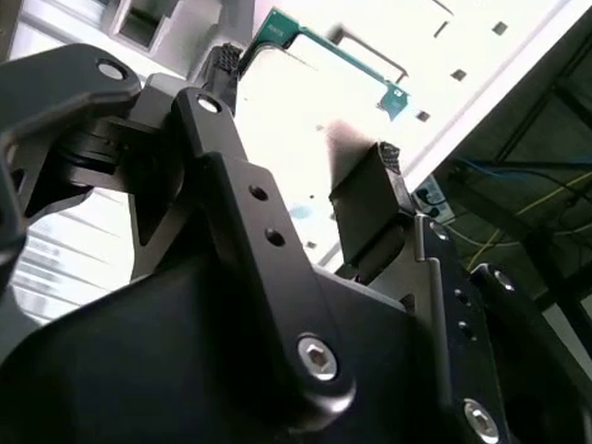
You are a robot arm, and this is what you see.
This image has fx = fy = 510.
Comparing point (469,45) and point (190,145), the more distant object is point (469,45).
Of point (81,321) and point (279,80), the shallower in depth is point (81,321).
